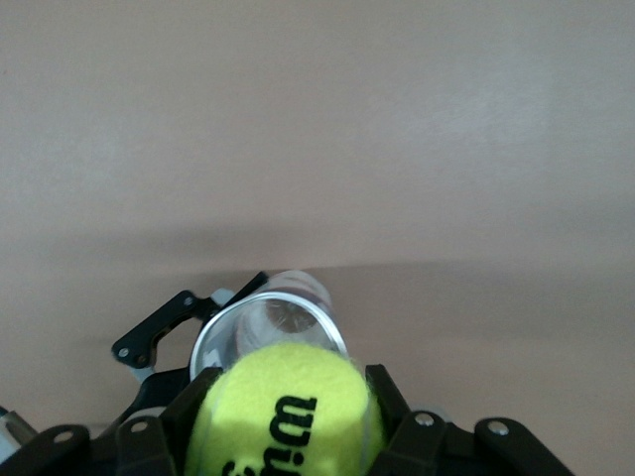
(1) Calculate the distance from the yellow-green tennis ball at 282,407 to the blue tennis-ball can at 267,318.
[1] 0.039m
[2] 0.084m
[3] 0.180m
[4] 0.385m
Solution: [3] 0.180m
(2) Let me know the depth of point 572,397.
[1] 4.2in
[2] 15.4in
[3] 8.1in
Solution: [2] 15.4in
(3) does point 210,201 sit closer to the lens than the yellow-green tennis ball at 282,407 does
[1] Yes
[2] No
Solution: [2] No
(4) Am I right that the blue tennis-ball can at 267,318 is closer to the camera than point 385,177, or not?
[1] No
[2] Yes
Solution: [2] Yes
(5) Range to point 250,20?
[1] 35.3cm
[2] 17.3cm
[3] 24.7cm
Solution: [1] 35.3cm
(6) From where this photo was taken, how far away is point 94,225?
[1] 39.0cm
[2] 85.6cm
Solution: [1] 39.0cm
